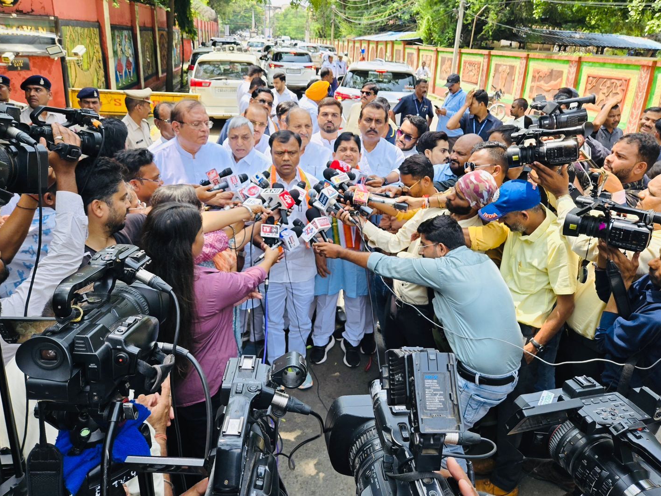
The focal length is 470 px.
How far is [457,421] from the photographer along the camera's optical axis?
4.43 feet

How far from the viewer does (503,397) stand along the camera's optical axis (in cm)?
258

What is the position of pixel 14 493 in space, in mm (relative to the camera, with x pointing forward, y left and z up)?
(1439, 941, -732)

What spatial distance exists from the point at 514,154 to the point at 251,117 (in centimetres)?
318

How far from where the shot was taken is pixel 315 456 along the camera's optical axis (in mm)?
3029

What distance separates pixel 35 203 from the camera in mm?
2214

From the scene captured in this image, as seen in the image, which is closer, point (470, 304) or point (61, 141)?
point (61, 141)

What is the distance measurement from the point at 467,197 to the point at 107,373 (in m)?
2.25

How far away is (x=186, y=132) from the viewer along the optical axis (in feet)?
14.0

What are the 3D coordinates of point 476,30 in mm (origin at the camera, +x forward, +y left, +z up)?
(24037, -7465, 11140)

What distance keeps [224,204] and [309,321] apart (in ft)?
3.89

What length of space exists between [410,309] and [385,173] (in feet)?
6.98

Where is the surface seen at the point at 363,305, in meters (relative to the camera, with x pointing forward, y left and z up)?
(4.01, -0.28, -0.49)

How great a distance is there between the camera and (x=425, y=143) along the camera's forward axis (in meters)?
5.02

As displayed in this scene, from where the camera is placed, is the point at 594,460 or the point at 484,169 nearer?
the point at 594,460

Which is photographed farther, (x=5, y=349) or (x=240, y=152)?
(x=240, y=152)

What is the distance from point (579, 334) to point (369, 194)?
5.36 feet

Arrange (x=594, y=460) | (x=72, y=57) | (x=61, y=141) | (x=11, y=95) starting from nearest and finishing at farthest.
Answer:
(x=594, y=460) < (x=61, y=141) < (x=11, y=95) < (x=72, y=57)

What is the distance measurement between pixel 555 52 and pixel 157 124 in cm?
2416

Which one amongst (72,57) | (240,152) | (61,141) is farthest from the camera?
(72,57)

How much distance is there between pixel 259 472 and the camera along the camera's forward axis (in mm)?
1308

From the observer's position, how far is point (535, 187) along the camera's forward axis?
282 cm

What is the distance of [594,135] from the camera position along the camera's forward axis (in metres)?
5.50
